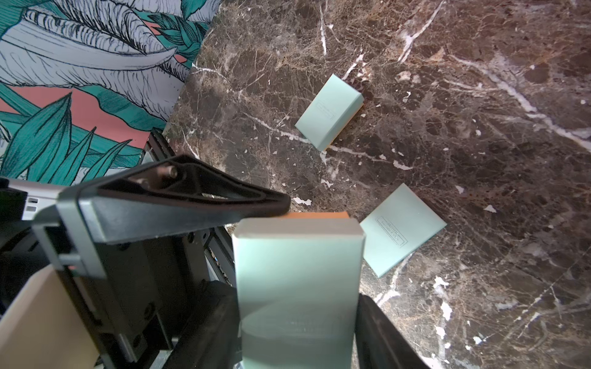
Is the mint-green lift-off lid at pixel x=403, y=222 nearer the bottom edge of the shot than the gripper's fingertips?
no

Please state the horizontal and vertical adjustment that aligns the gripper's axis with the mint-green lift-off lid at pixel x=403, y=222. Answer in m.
right 0.109 meters and down 0.032 meters

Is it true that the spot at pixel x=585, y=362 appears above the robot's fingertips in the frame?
no

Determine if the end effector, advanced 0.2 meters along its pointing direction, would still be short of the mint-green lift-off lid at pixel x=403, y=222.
no

